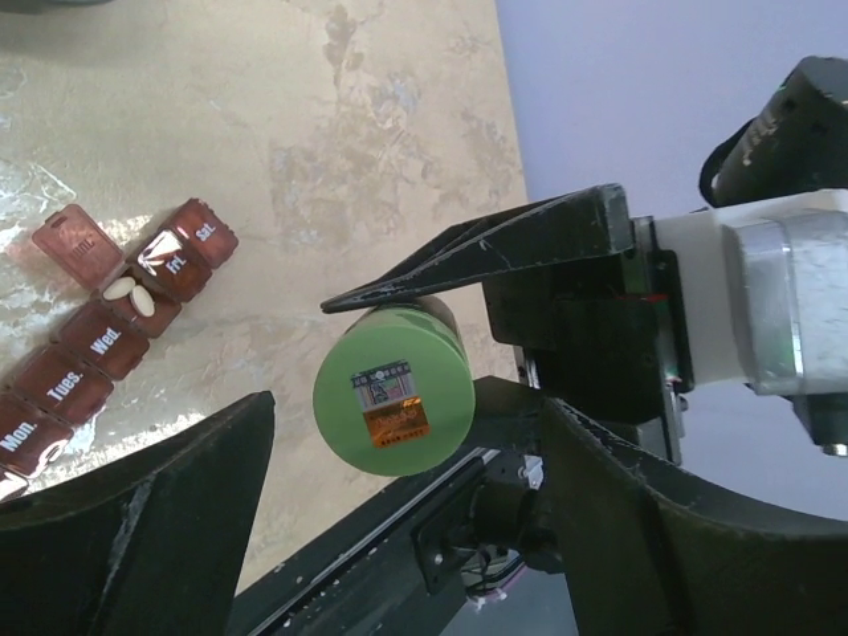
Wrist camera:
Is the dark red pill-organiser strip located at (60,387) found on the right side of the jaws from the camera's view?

nope

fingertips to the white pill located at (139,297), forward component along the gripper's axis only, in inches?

5.1 inches

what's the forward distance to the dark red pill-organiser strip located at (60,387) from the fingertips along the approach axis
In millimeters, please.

65 millimeters

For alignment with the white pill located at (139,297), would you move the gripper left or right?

left

